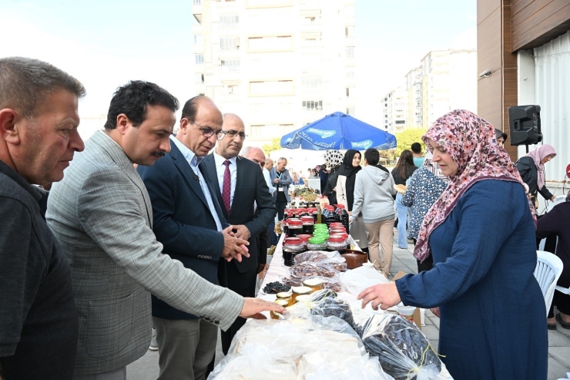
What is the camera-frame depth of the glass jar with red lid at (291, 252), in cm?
316.6
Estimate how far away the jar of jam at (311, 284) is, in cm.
213.5
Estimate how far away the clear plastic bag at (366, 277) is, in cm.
243.4
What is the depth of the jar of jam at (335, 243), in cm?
318.0
